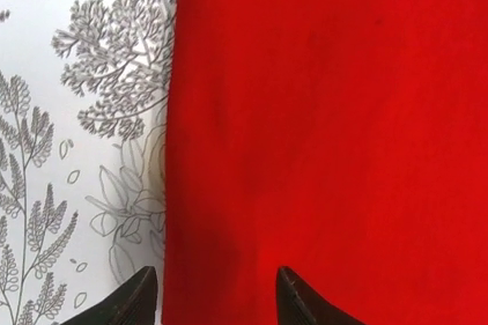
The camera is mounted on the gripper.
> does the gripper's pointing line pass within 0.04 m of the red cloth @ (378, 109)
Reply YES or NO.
NO.
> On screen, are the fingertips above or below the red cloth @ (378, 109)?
Below.
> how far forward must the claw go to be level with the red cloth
Approximately 0.06 m.
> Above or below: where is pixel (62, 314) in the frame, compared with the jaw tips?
Below.
